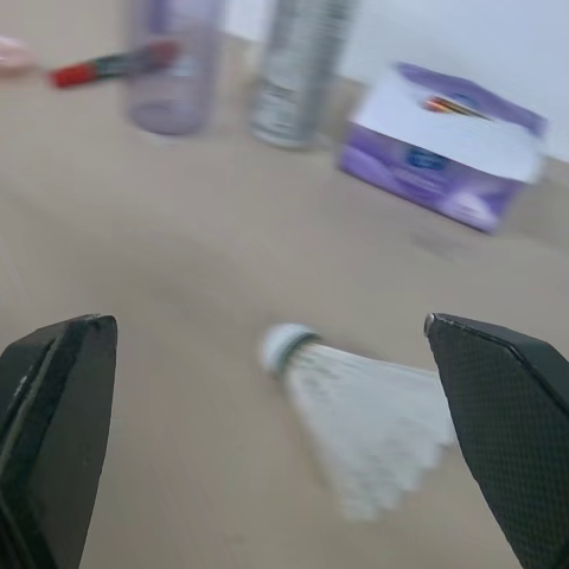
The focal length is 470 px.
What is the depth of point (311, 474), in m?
0.171
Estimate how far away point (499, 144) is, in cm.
31.1
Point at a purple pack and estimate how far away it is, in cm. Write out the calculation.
Position in the image: (460, 165)
Edges: (361, 105), (533, 182)
Size in pixels = sqrt((533 - 361)**2 + (182 - 105)**2) = 188 px
True size ~ 12.5 cm
Distance from the camera = focal length * true size / size in pixels = 470 * 12.5 / 188 = 31.2 cm
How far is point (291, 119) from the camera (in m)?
0.360
